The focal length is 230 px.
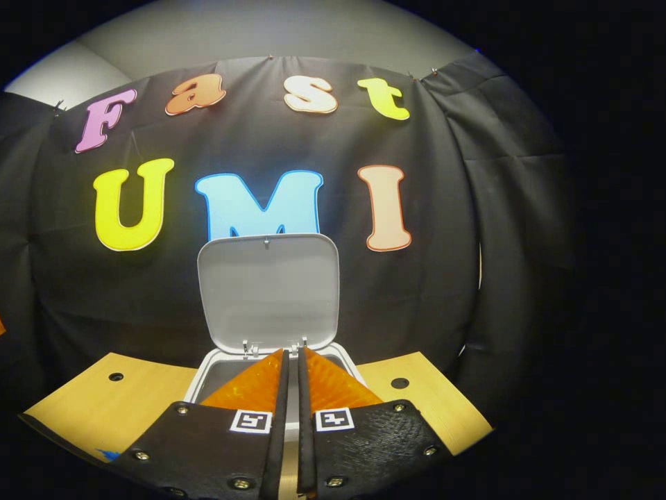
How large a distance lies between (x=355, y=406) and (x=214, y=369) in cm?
25.4

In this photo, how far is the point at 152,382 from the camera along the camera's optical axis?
0.36m

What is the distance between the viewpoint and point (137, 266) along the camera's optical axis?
1.472ft

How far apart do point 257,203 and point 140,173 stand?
0.39 metres

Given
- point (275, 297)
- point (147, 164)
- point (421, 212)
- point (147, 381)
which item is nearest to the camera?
point (275, 297)

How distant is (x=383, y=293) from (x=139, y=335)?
796 millimetres

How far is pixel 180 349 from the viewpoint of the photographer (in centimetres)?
49.2

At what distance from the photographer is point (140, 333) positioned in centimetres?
45.0

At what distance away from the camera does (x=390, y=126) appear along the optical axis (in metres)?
0.66

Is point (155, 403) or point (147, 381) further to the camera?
point (147, 381)

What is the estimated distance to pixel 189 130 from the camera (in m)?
0.47

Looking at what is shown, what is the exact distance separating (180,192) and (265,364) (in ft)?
1.91

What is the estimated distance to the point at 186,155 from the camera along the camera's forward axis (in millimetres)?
480

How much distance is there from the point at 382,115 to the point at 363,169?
0.29 meters

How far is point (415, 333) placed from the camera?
71.2cm

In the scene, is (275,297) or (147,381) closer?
(275,297)

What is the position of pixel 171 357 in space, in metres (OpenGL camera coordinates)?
(-0.487, -0.389, -0.482)

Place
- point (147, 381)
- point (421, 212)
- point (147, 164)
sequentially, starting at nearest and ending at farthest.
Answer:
point (147, 381), point (147, 164), point (421, 212)

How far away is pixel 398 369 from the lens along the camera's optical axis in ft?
1.97

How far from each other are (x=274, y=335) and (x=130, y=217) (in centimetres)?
56.8

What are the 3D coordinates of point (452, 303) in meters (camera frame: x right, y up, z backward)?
(0.471, -0.223, -0.749)

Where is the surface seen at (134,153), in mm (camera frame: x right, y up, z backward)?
(-588, 358, -420)
